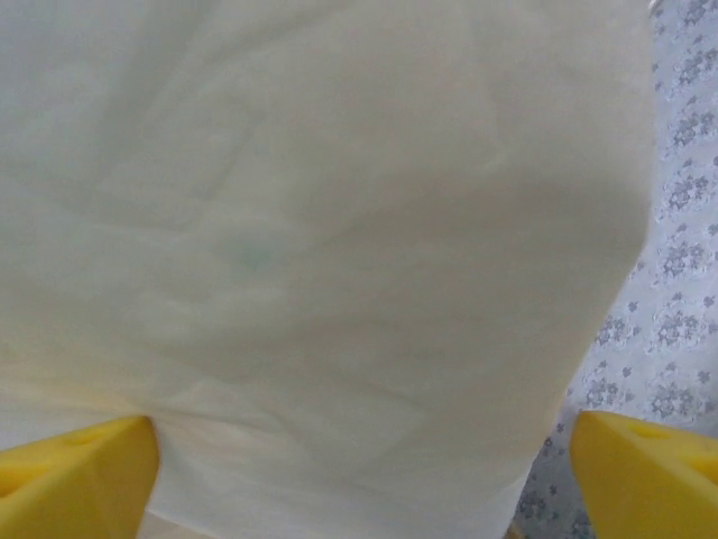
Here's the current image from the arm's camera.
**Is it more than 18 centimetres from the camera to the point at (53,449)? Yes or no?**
no

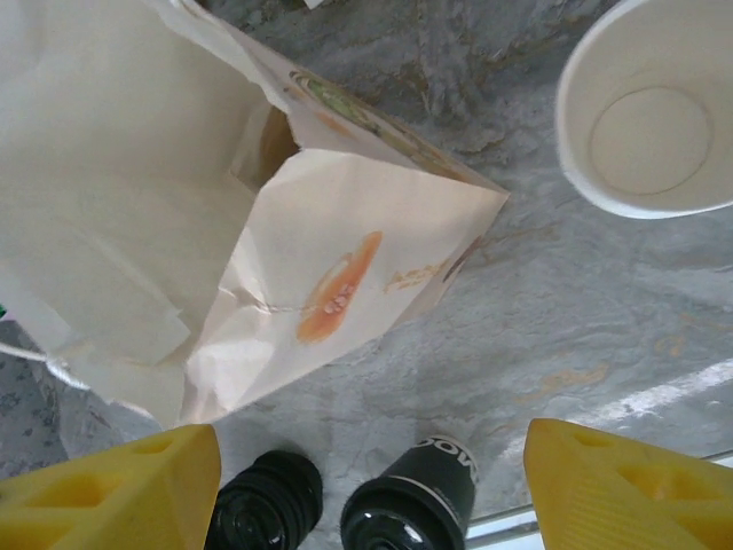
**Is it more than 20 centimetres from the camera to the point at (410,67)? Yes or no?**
yes

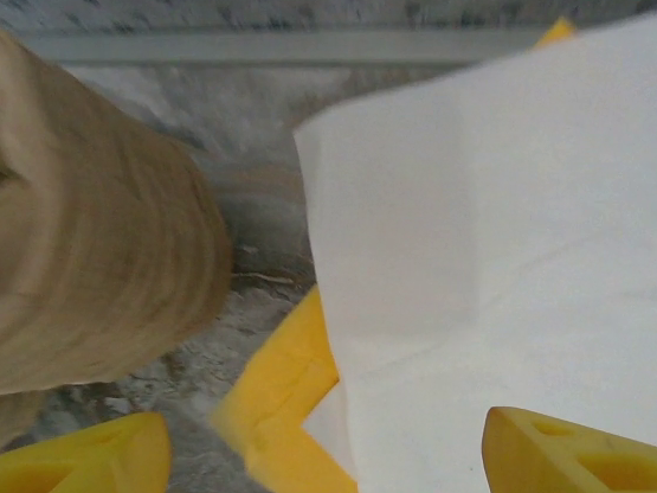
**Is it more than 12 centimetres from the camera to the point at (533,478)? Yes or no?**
no

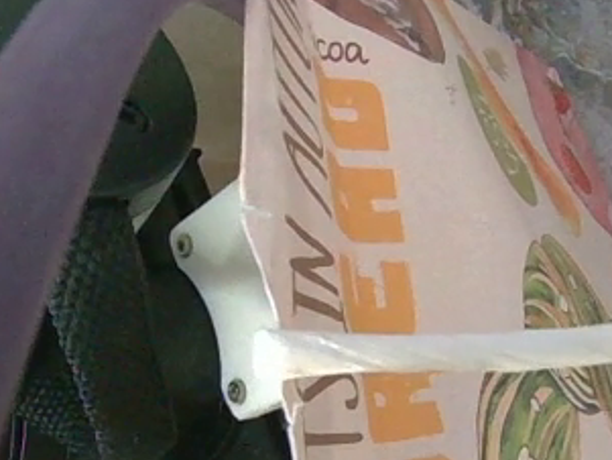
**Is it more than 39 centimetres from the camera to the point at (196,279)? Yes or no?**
no

